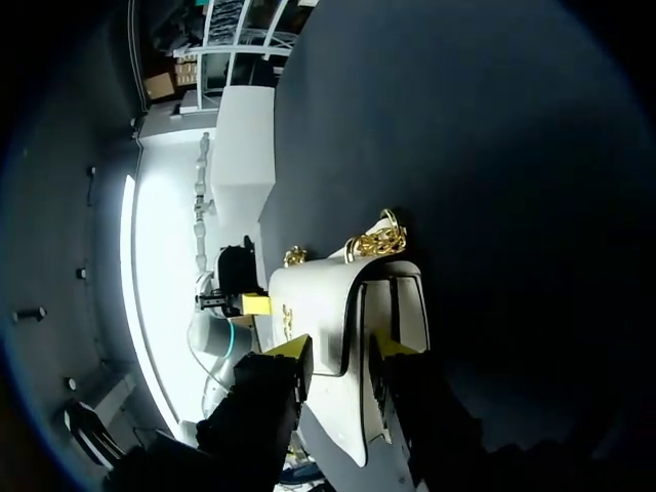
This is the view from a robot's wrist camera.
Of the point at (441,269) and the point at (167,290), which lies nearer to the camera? the point at (441,269)
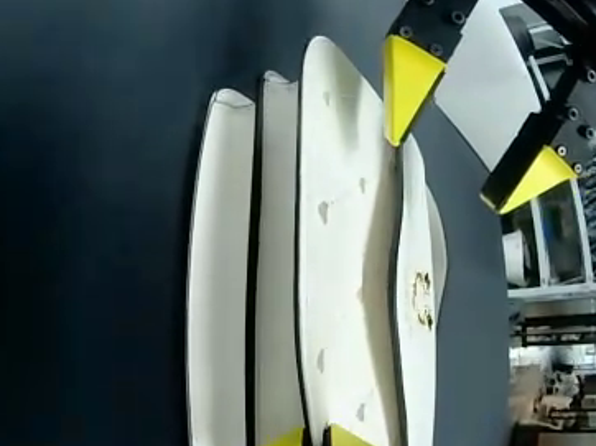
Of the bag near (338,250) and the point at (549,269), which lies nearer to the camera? the bag near (338,250)
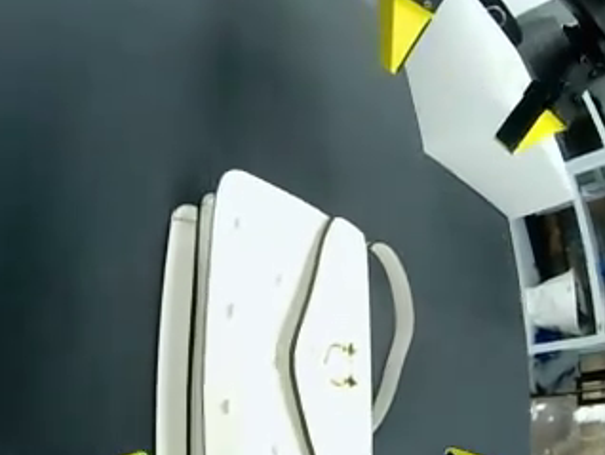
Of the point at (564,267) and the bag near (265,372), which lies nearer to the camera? the bag near (265,372)
